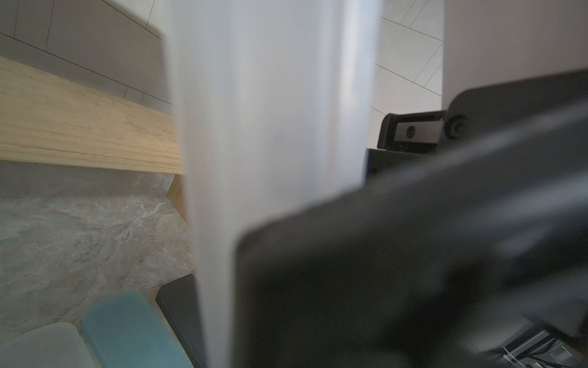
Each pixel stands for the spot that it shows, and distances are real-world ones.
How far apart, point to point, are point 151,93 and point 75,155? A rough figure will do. 41 cm.
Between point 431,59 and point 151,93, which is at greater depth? Point 431,59.
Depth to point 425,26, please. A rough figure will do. 67 cm.
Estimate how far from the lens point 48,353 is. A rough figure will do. 24 cm.
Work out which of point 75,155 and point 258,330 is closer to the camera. Point 258,330.
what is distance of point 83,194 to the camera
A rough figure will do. 42 cm.
